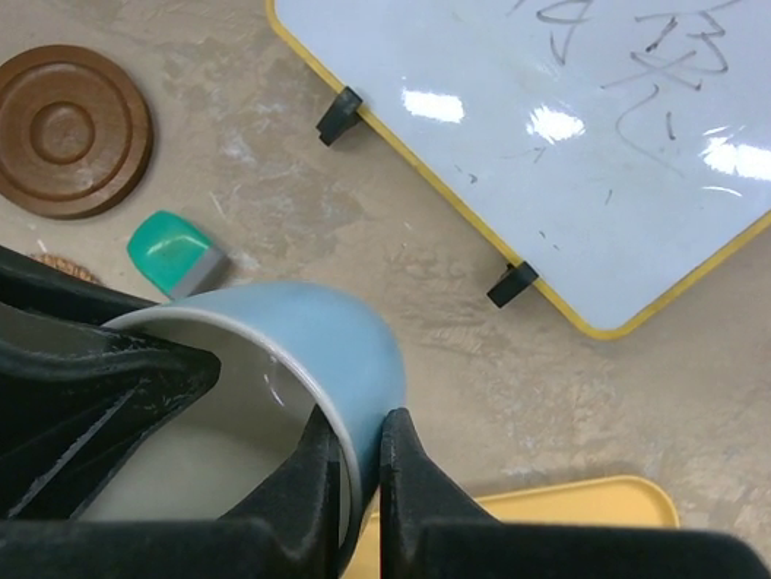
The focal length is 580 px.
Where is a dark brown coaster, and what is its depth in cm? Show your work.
Location: (62, 120)
Edge pixels: (62, 46), (62, 217)
Span in pixels = 217 − 46 = 171 px
Physical span ≈ 10.9 cm
Distance from the camera = focal length × physical span ÷ span in pixels = 580 × 10.9 ÷ 171 = 37.0 cm
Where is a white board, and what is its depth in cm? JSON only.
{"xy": [614, 135], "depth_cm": 30.7}
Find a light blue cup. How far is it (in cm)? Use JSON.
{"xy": [295, 344], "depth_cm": 12.5}
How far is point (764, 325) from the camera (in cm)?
38.1
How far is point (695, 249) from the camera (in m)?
0.313
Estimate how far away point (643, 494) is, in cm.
36.9
